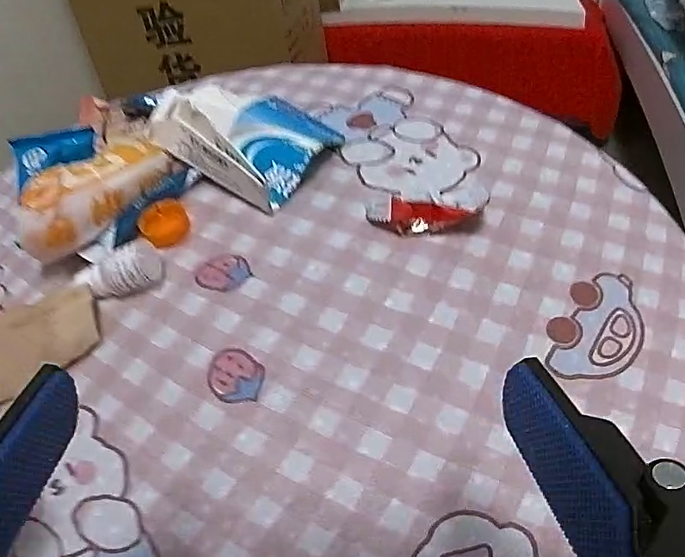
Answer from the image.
Question: Guess how far the point at (x=276, y=514) is from the lens. A rough figure will do.
Answer: 201 millimetres

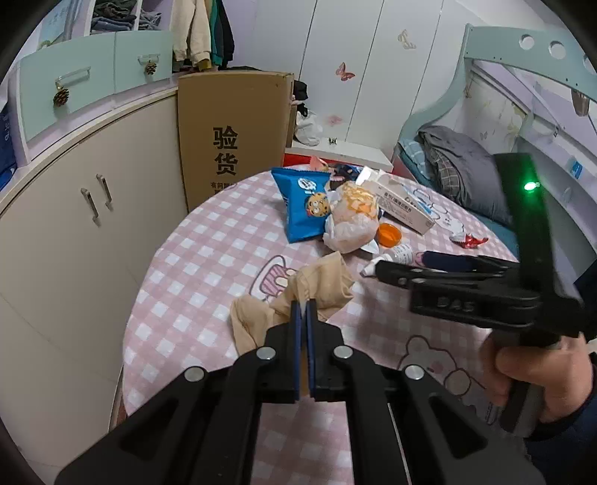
Question: Guess how far the point at (x=222, y=140) is from the lens. A rough figure will do.
Answer: 812 millimetres

